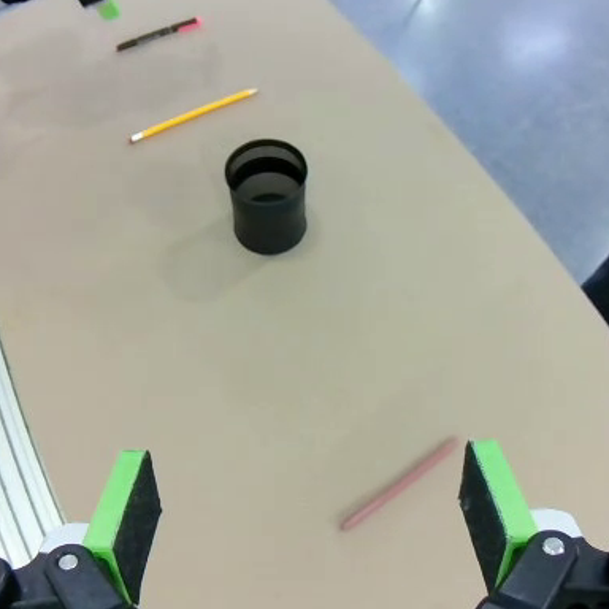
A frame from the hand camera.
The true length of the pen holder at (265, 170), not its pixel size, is 12 cm.
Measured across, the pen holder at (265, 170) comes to 7 cm.
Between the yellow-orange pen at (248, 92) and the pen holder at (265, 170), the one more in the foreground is the pen holder.
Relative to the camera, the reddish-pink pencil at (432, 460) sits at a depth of 53 cm.
